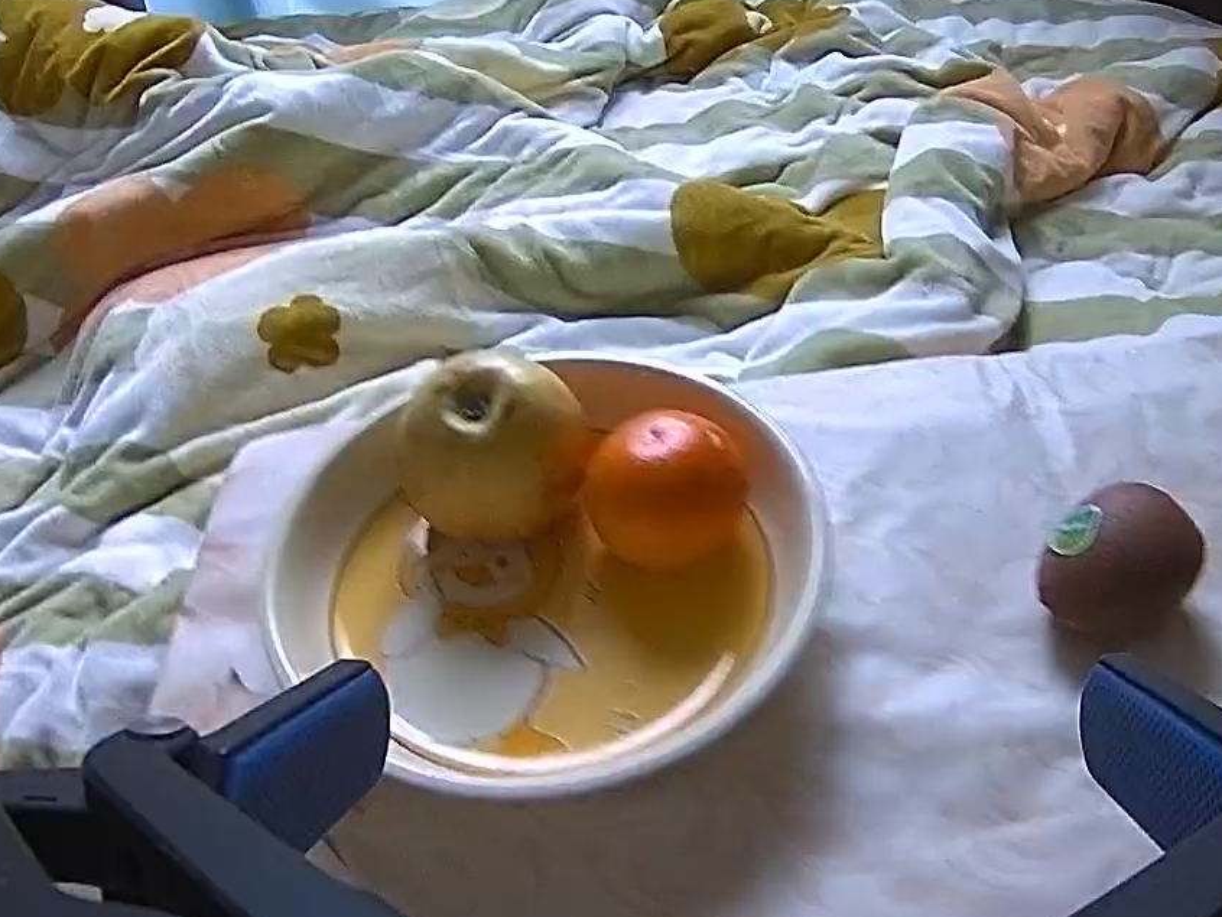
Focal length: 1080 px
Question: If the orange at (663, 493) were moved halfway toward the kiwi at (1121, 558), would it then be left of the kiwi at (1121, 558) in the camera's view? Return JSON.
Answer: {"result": "yes"}

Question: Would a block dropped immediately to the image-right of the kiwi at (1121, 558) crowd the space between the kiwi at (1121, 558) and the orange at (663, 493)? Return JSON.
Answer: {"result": "no"}

